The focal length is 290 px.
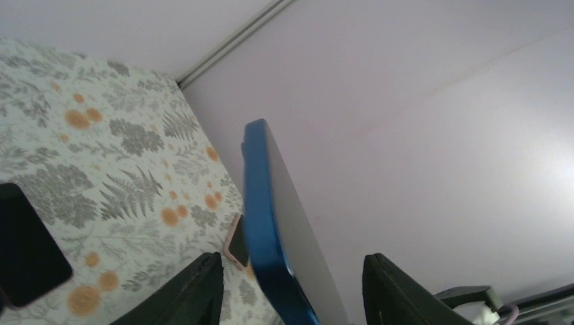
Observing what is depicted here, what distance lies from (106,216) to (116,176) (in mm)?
85

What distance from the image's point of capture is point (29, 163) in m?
0.409

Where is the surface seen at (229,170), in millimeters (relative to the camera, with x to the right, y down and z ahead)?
(-183, 27, 920)

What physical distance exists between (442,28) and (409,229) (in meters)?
0.524

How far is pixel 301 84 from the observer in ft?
2.720

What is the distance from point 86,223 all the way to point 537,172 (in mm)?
943

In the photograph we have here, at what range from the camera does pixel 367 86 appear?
2.565ft

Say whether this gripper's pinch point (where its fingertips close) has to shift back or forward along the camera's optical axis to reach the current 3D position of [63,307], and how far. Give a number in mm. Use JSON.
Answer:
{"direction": "forward", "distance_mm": 263}

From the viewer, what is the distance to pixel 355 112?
0.800 meters

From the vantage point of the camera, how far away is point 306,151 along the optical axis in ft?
2.793

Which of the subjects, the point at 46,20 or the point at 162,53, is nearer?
the point at 46,20

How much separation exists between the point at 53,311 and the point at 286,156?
62.2 cm

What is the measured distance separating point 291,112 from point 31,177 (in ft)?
1.964

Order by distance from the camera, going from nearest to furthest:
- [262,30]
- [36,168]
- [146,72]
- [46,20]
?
[36,168] → [46,20] → [146,72] → [262,30]

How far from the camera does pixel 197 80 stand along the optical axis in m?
0.913

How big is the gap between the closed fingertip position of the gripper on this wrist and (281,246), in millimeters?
37

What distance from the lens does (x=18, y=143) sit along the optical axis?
1.347ft

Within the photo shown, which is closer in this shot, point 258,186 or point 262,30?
point 258,186

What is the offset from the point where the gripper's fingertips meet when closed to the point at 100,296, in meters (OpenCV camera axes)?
(-0.261, 0.152, 0.304)

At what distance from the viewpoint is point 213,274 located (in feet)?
0.281

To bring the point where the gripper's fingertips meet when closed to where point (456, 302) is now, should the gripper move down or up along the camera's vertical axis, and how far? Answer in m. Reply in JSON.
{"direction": "down", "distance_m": 0.169}

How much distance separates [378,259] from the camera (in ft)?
0.272

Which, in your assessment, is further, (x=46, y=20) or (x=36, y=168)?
(x=46, y=20)

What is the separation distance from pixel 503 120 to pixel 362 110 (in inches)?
13.20

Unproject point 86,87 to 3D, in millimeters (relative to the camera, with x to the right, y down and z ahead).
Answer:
(-396, -147, 570)

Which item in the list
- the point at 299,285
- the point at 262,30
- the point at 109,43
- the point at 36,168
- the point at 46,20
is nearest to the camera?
the point at 299,285

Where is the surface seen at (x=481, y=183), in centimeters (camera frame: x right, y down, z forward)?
(49.0, 5.6, 73.5)
